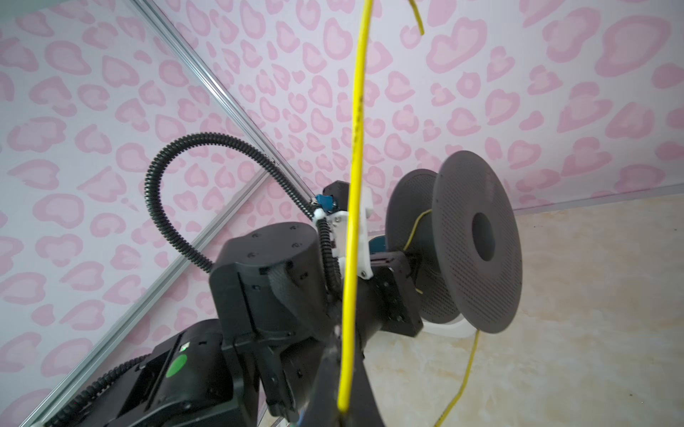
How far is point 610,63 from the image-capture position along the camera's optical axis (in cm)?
35.9

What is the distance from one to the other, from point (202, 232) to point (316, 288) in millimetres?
601

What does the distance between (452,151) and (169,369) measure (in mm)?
598

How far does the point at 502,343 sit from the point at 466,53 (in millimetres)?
480

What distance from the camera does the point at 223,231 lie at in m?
0.712

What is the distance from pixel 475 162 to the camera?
0.295 metres

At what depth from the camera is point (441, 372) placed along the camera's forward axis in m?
0.435

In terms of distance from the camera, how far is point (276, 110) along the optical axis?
714 millimetres

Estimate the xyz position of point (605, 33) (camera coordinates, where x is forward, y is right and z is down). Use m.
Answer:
(0.342, 0.379, -0.244)

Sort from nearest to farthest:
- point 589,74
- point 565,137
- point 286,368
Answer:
point 286,368 < point 589,74 < point 565,137

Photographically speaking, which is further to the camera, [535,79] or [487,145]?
[487,145]

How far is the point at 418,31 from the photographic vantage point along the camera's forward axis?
1.445 feet

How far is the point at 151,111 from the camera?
0.633 metres

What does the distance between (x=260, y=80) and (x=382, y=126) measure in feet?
1.199

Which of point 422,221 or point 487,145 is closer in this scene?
point 422,221

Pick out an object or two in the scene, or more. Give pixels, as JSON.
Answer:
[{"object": "yellow cable", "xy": [355, 166]}]

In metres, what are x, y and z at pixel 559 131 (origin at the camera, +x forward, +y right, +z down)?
(0.441, 0.405, -0.145)

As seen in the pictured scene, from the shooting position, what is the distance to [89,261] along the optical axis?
1.707 ft
